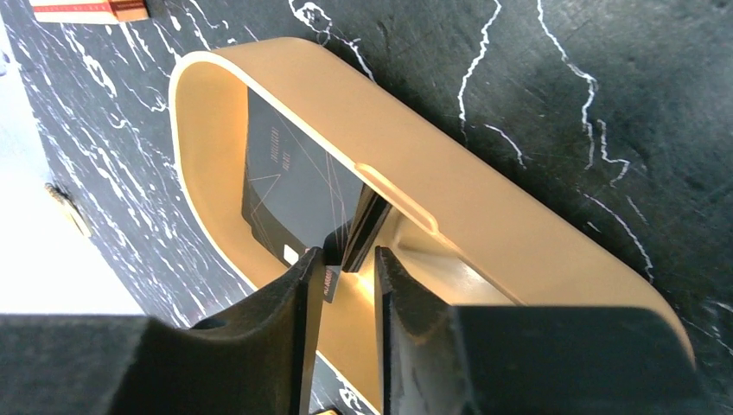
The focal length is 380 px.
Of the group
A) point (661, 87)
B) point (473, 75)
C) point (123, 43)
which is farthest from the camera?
point (123, 43)

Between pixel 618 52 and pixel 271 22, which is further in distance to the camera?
pixel 271 22

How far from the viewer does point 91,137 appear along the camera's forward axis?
0.385m

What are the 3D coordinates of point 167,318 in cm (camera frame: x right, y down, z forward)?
(-32.1, 17.2, 59.7)

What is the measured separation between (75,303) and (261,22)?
810 millimetres

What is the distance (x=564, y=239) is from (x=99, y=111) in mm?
384

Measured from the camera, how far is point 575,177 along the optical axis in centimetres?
10.3

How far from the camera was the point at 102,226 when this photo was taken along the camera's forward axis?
57.8 cm

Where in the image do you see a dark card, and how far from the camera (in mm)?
[294, 190], 146 mm

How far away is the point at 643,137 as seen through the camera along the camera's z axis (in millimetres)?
89

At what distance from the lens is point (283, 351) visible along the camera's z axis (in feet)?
0.245

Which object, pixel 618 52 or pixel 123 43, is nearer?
pixel 618 52

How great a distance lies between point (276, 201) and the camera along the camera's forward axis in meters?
0.157

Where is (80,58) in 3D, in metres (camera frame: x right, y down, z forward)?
(-0.230, -0.123, 0.298)

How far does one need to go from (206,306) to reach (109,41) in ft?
0.896

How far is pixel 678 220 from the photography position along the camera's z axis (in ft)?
0.303

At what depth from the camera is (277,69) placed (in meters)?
0.110

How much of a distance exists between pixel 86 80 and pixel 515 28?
35.9cm
